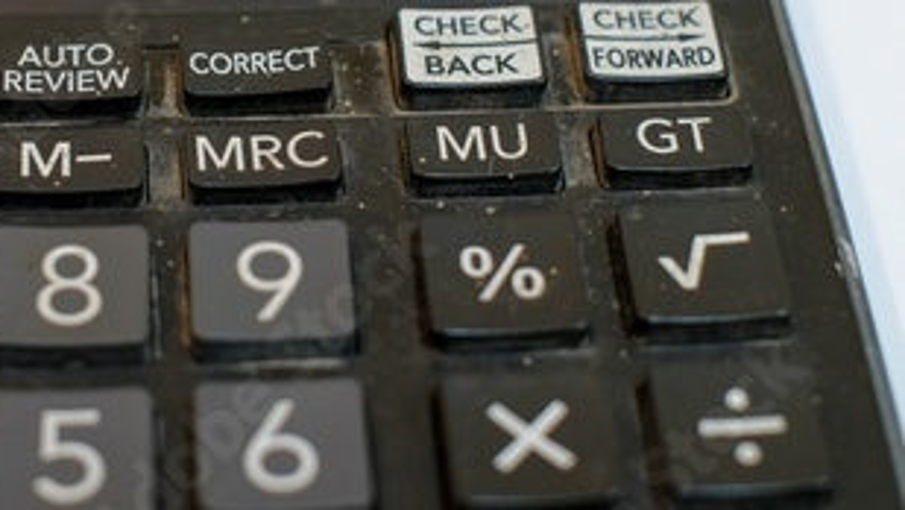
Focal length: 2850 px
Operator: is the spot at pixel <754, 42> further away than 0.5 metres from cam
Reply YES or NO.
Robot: NO
